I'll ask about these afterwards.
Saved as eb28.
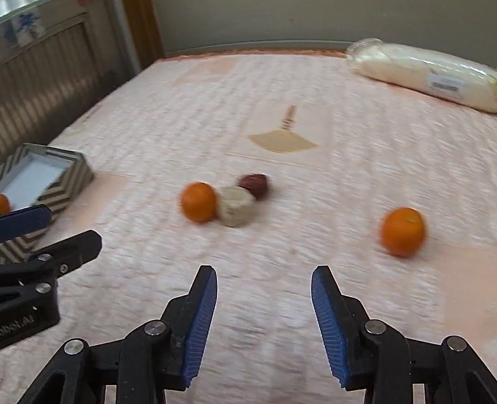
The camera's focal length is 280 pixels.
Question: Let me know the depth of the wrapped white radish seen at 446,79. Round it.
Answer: 11 inches

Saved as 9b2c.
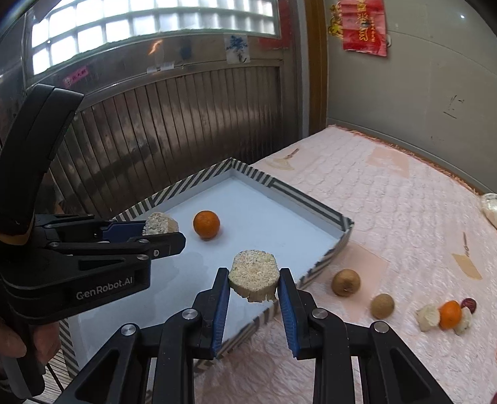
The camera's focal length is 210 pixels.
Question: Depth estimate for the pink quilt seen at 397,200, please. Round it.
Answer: 11 inches

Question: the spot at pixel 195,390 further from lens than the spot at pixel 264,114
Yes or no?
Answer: no

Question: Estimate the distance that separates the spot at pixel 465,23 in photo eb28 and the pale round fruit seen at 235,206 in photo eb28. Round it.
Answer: 28 inches

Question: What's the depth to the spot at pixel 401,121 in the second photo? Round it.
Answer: 20 inches

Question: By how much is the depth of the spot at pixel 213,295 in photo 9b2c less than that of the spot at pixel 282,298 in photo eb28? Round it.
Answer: 3 inches

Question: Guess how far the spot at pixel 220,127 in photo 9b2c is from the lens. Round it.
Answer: 19 inches

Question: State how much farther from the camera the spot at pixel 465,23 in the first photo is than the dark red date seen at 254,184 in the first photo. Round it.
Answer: 7 inches

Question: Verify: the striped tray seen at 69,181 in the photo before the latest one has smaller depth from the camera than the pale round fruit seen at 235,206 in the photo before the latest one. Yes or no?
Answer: no

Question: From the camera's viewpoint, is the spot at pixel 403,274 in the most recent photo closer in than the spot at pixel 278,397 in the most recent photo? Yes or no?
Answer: no

